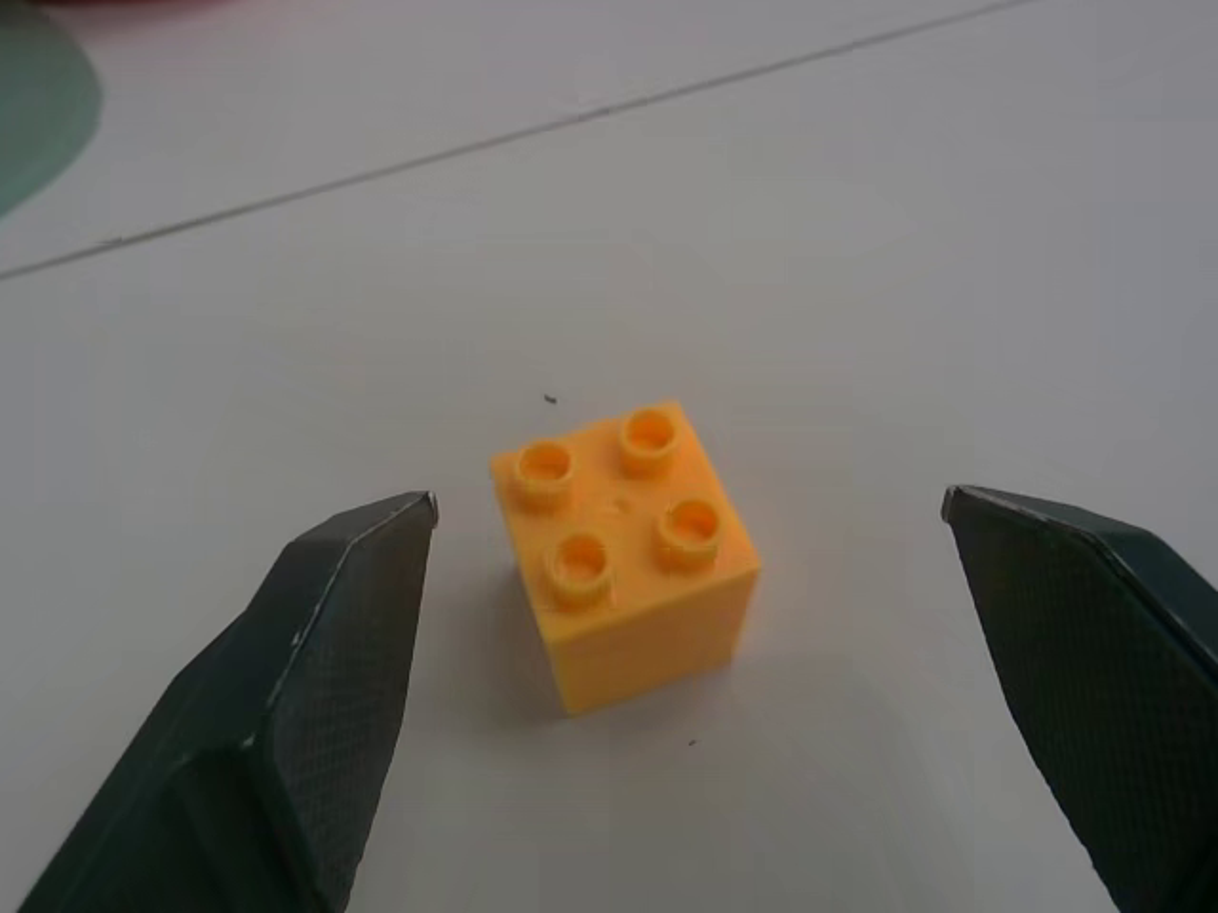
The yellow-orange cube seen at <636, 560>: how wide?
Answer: 29mm wide.
